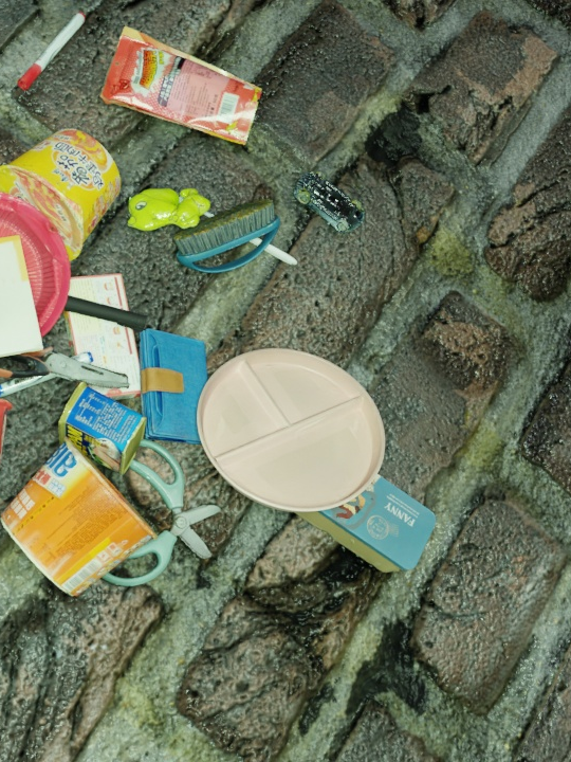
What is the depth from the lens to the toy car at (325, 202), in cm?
133.3
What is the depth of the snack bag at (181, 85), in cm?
130.3
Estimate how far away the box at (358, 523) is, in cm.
119.7
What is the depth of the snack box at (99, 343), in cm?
118.2
